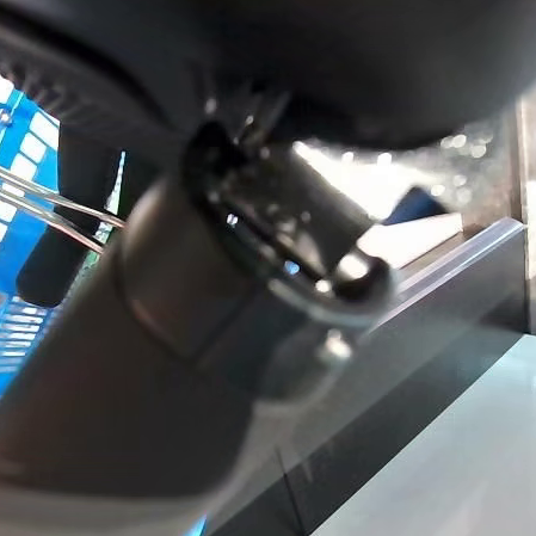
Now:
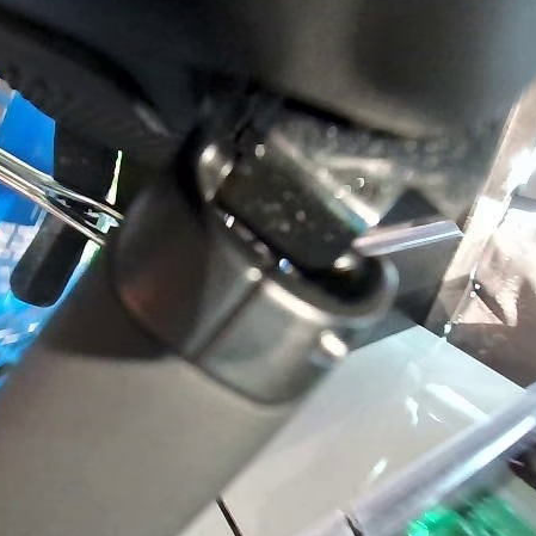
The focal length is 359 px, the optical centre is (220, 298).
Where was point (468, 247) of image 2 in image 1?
out of view
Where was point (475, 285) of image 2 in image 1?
out of view
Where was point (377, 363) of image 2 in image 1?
[500, 393]
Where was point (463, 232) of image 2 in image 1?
[525, 223]
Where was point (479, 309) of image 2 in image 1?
out of view
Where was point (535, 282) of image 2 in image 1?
out of view
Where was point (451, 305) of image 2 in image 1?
out of view
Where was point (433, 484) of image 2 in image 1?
out of view
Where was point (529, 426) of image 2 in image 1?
out of view
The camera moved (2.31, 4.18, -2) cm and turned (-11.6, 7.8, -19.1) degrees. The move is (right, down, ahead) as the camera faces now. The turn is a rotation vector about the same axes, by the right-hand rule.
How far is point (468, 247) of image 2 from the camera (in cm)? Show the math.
Same point in image 1: out of view, so can't triangulate
Depth by eye ≈ 97.1 cm
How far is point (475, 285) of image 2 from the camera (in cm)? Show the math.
Same point in image 1: out of view, so can't triangulate
Depth by eye ≈ 107.1 cm
